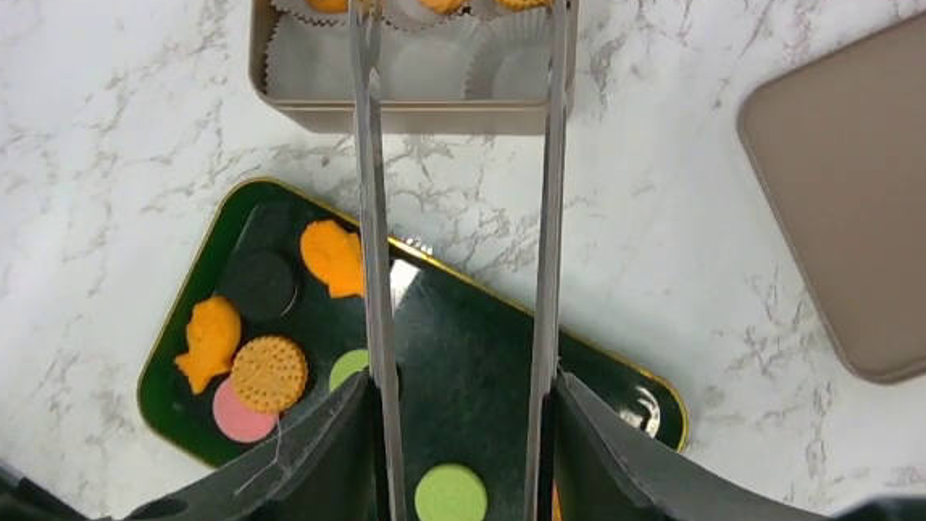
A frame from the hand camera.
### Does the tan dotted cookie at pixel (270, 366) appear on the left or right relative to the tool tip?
I'd say left.

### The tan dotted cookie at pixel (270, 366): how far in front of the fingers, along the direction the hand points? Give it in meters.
0.145 meters more.

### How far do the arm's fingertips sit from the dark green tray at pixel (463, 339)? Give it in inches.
The gap is 9.5 inches.

